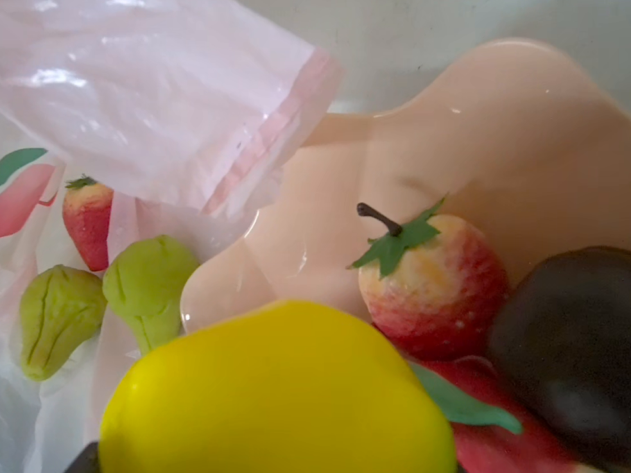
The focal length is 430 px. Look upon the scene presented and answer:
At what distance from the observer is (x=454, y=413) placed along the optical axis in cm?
13.7

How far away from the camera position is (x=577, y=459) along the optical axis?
134 millimetres

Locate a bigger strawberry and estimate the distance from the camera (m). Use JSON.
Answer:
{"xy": [434, 290], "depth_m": 0.169}

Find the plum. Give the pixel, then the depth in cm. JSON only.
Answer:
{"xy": [614, 356], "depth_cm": 13.1}

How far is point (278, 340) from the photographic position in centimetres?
9.1

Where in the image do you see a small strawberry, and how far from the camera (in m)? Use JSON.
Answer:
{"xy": [88, 223], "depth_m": 0.326}

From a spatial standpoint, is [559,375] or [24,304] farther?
[24,304]

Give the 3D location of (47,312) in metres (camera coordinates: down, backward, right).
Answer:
(0.057, -0.320, -0.215)

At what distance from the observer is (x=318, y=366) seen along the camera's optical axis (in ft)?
0.288

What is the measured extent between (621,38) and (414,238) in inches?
4.68

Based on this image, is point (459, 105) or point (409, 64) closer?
point (459, 105)

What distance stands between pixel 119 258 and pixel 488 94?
9.43 inches

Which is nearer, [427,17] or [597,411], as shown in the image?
[597,411]

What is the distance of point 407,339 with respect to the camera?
179mm

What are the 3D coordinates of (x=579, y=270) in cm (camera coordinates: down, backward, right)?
(0.9, -14.0, 7.7)

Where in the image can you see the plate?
(567, 110)

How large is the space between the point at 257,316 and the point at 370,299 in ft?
0.305

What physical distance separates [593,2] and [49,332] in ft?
1.270

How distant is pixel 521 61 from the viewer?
0.154 m

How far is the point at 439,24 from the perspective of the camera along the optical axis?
232 millimetres

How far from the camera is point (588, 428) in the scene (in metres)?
0.134
